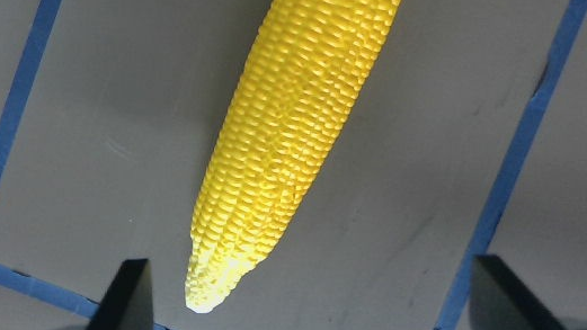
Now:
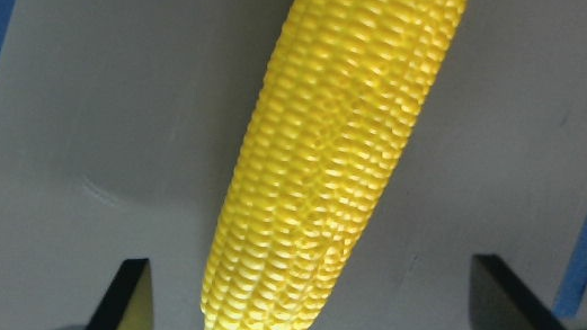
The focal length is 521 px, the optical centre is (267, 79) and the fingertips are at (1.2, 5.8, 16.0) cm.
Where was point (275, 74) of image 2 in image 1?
[251, 63]
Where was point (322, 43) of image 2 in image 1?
[284, 42]
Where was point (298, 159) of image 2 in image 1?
[263, 124]
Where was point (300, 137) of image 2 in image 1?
[266, 109]
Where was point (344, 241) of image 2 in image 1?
[295, 187]
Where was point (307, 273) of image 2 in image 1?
[267, 207]
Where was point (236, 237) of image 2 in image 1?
[217, 180]
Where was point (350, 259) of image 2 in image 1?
[302, 204]
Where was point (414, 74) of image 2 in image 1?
[349, 68]
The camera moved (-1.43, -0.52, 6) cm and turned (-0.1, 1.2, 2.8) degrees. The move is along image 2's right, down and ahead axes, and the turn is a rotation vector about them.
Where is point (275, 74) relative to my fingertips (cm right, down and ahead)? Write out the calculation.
Match in image 1: (251, 63)
Lens distortion: small
Corrected for the turn = (251, 63) rotated by (0.1, -1.2, -2.8) degrees = (239, 63)
Shift in x = 239 - 275 = -36 px
Pixels from centre = 239 - 267 = -28 px
Depth = (focal length × move right - pixels from centre × move ahead) / shift = (521 × (-1.43) - (-28) × 6) / (-36) = (-745.03 - (-168)) / (-36) = -577.03 / (-36) = 16.0 cm
Right of the camera = (x - centre x) × depth / focal length = (275 - 267) × 16.0 / 521 = 0.2 cm
Down from the camera = (y - centre y) × depth / focal length = (74 - 79) × 16.0 / 521 = -0.2 cm
Offset = (right, down, depth) - fingertips = (0.2, -0.2, 16.0) - (1.2, 5.8, 16.0) = (-1.0, -6.0, 0.0) cm
If I closed now, would that point be between the fingertips? no
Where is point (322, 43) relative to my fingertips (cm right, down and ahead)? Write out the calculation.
Match in image 1: (284, 42)
Lens distortion: small
Corrected for the turn = (284, 42) rotated by (0.1, -1.2, -2.8) degrees = (271, 41)
Shift in x = 271 - 322 = -51 px
Pixels from centre = 271 - 267 = 4 px
Depth = (focal length × move right - pixels from centre × move ahead) / shift = (521 × (-1.43) - 4 × 6) / (-51) = (-745.03 - 24) / (-51) = -769.03 / (-51) = 15.1 cm
Right of the camera = (x - centre x) × depth / focal length = (322 - 267) × 15.1 / 521 = 1.6 cm
Down from the camera = (y - centre y) × depth / focal length = (43 - 79) × 15.1 / 521 = -1.0 cm
Offset = (right, down, depth) - fingertips = (1.6, -1.0, 15.1) - (1.2, 5.8, 16.0) = (0.4, -6.8, -0.9) cm
If I closed now, would that point be between the fingertips? no
